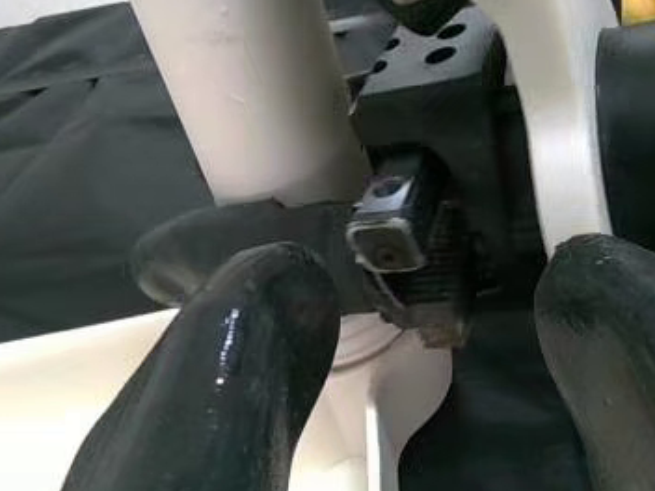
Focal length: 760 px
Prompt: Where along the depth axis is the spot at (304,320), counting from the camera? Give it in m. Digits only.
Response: 0.105

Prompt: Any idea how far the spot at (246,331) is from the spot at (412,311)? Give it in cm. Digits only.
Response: 5.9

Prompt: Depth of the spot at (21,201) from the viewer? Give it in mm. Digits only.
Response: 341

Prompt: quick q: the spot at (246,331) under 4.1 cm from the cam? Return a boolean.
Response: False

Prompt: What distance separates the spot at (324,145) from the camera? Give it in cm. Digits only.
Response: 14.9

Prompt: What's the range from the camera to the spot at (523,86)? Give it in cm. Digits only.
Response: 11.2

